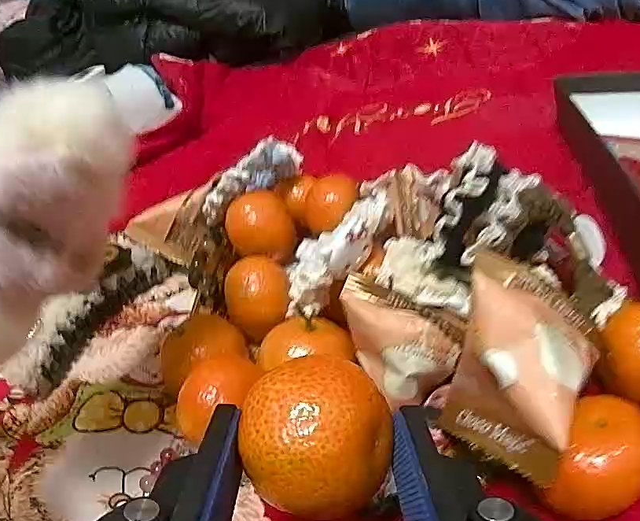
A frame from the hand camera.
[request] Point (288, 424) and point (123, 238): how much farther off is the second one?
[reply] 7.0 in
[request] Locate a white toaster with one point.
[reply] Not in frame
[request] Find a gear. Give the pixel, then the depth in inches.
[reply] Not in view
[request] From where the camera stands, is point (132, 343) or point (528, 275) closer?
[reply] Point (528, 275)
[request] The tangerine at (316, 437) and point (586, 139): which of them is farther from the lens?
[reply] Point (586, 139)
